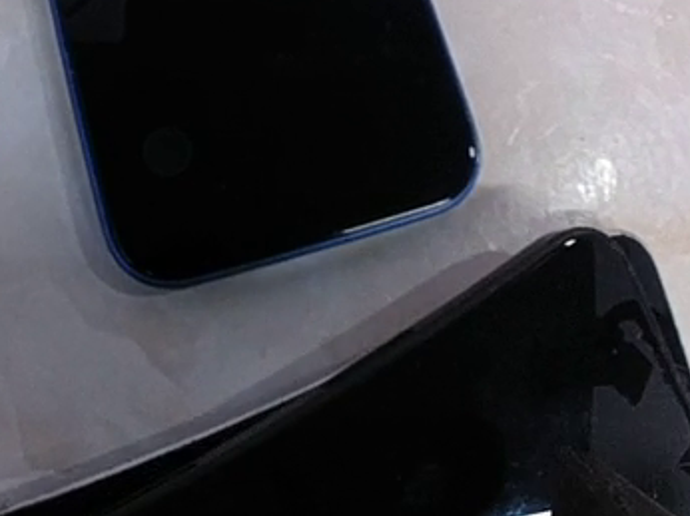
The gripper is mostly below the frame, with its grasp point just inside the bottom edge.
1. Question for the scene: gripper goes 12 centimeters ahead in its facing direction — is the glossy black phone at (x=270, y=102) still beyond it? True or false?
False
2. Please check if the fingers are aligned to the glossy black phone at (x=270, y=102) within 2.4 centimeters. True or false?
False
